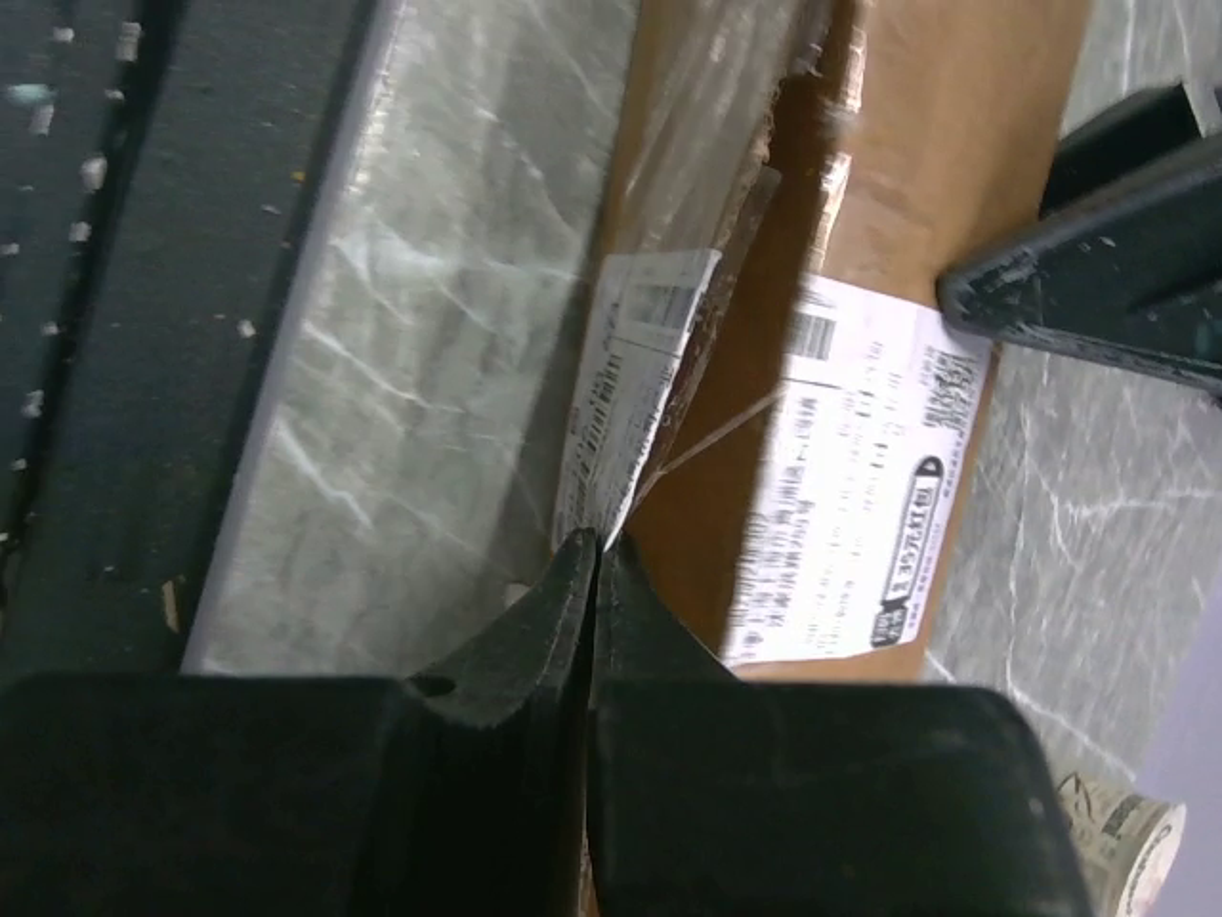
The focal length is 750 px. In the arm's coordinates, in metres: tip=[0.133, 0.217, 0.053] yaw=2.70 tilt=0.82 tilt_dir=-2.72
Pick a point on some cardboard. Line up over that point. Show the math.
Cardboard: pixel (909, 151)
Where the gripper would land: (494, 481)
Gap right in the image: about 0.056 m
Gap up in the image: about 0.074 m
Image right, in the arm's axes = (cos(yaw), sin(yaw)) = (cos(2.70), sin(2.70)) = (-0.904, 0.427)
Image up, in the arm's axes = (-sin(yaw), cos(yaw)) = (-0.427, -0.904)
Move = gap right * image right + gap up * image up = 0.056 * (-0.904, 0.427) + 0.074 * (-0.427, -0.904) = (-0.082, -0.043) m
New position = tip + move = (0.133, 0.217) + (-0.082, -0.043) = (0.051, 0.174) m
Distance to move = sqrt((-0.082)^2 + (-0.043)^2) = 0.093 m
Lined up to begin with (within 0.02 m)? 0.093 >= 0.02, so no
